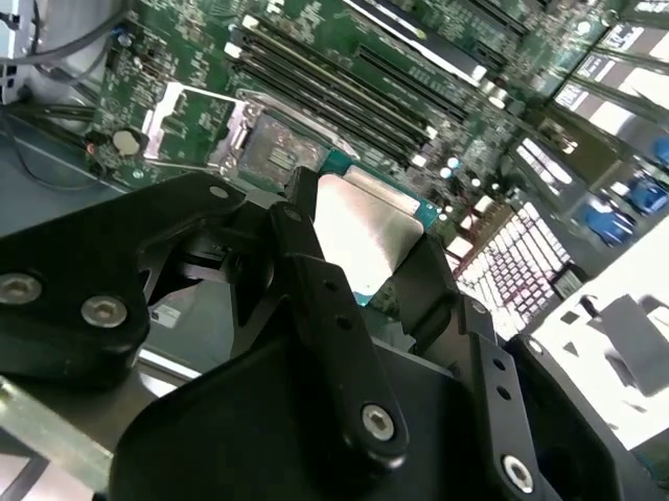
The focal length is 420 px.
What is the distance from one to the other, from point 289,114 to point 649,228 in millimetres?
231

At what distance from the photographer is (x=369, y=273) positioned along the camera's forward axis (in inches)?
6.48

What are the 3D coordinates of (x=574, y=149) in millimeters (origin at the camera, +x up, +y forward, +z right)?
(56, 235, 138)

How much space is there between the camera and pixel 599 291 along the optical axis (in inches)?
7.53

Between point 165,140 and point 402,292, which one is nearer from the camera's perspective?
point 402,292

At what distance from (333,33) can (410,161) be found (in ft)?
0.338

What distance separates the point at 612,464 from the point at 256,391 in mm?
73

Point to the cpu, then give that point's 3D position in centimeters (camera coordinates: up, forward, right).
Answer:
(367, 223), at (0.9, 15.3, 1.3)

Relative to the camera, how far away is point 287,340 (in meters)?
0.081

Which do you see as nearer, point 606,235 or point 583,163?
point 606,235

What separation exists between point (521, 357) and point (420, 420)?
0.163 feet

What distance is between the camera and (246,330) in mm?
104

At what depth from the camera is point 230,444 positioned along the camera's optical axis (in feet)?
0.192

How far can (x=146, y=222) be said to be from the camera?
0.281 feet

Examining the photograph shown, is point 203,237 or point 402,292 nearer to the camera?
point 203,237

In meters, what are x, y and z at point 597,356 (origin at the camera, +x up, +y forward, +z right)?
(-0.115, 0.429, 0.276)

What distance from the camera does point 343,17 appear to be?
0.271 metres

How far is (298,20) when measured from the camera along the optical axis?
0.899 feet
